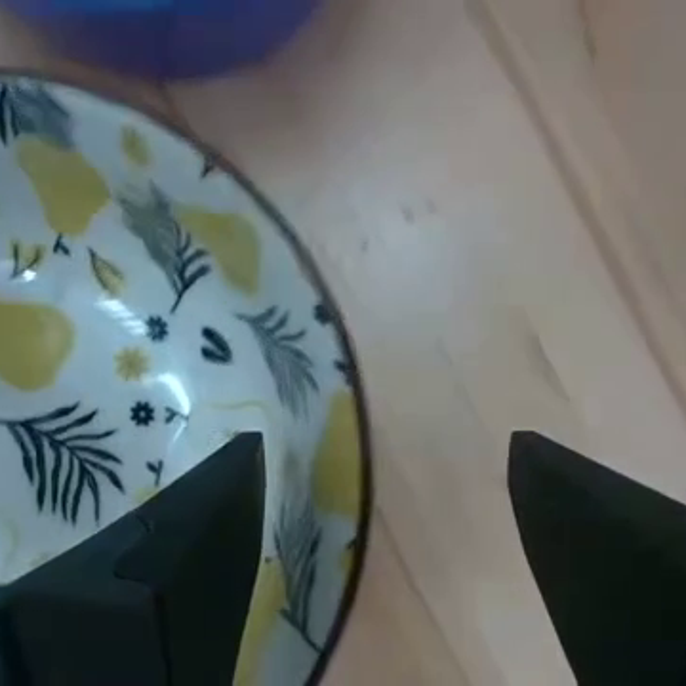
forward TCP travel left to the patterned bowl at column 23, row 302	0.026 metres
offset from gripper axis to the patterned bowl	Left by 0.073 metres, up by 0.019 metres
